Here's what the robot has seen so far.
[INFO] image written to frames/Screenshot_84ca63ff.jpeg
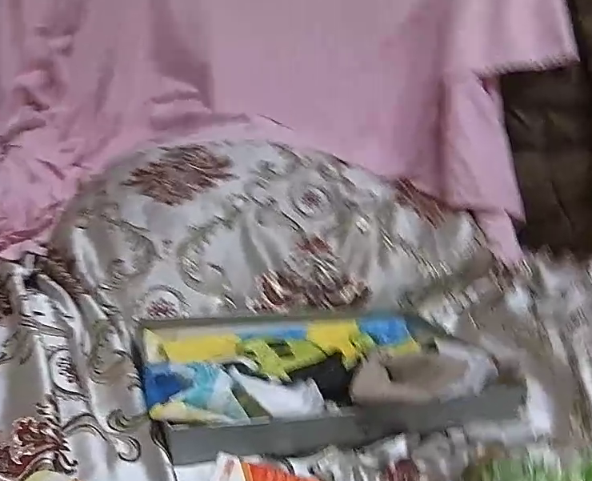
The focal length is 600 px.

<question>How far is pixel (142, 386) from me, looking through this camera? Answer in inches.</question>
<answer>20</answer>
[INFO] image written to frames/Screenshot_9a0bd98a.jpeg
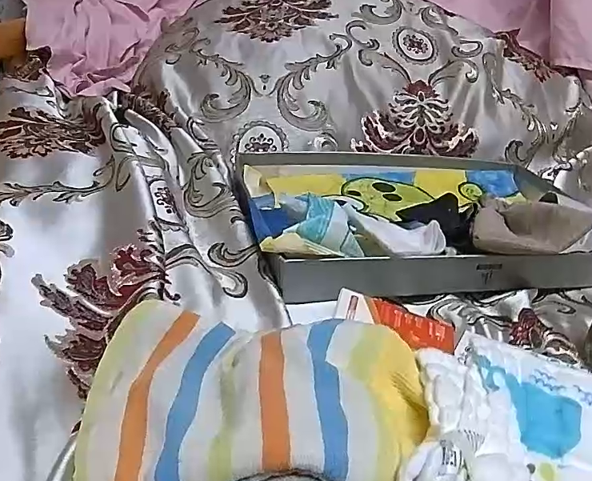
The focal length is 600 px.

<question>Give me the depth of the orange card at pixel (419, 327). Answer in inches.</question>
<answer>14</answer>
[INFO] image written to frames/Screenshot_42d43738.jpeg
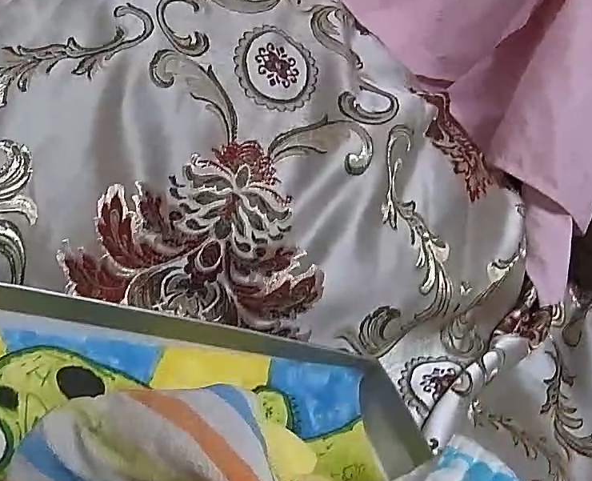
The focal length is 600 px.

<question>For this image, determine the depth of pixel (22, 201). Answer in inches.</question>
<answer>12</answer>
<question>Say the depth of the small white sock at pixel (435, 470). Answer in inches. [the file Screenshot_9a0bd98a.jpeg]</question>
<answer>8</answer>
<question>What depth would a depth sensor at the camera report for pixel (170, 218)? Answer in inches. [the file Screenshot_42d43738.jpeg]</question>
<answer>14</answer>
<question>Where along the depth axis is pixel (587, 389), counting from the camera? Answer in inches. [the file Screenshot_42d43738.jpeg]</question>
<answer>19</answer>
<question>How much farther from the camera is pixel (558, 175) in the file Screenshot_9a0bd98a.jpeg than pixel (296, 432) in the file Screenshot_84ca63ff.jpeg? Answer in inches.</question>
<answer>9</answer>
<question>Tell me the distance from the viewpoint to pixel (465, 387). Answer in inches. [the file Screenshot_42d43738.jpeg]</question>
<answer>16</answer>
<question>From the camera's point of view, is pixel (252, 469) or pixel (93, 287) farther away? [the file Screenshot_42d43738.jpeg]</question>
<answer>pixel (93, 287)</answer>
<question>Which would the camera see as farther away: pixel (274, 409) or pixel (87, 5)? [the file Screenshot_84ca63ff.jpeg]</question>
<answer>pixel (87, 5)</answer>
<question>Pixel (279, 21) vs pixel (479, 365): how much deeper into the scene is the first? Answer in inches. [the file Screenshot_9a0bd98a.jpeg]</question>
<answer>20</answer>
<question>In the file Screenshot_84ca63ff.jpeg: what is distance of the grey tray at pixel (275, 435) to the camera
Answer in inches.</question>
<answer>18</answer>
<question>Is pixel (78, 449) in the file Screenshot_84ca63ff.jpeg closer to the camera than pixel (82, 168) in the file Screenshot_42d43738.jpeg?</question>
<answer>No.</answer>
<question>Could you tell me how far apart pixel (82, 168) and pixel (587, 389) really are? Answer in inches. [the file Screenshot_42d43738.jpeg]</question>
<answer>17</answer>
